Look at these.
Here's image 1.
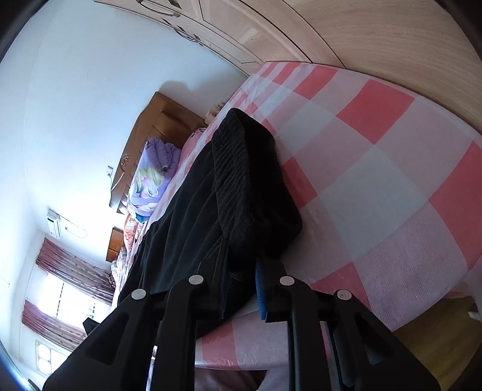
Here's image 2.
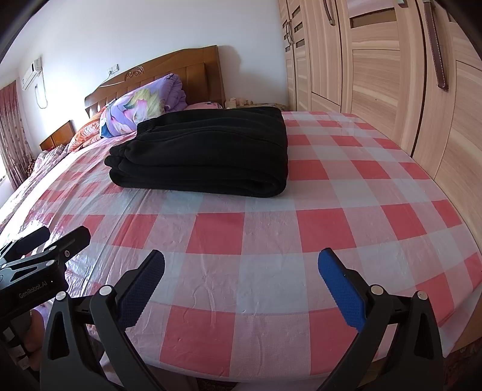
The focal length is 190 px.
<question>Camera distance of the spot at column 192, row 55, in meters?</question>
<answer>About 1.26 m</answer>
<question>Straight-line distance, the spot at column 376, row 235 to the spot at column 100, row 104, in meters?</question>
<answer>About 2.53 m</answer>
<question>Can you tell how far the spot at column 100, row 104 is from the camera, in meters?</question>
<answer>About 1.49 m</answer>
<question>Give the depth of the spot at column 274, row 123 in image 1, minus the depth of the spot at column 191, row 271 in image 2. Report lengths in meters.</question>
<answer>0.07 m</answer>
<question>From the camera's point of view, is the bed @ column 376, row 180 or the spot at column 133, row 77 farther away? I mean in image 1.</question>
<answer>The spot at column 133, row 77</answer>
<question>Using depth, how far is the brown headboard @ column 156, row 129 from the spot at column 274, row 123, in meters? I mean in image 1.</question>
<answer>About 1.75 m</answer>
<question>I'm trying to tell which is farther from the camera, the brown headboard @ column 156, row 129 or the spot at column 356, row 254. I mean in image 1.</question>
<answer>The brown headboard @ column 156, row 129</answer>
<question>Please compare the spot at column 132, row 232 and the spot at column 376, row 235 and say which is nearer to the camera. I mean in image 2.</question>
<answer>The spot at column 376, row 235</answer>
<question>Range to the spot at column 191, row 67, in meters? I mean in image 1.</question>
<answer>About 1.38 m</answer>
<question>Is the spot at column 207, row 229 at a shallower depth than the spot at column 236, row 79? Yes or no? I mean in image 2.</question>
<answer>Yes</answer>
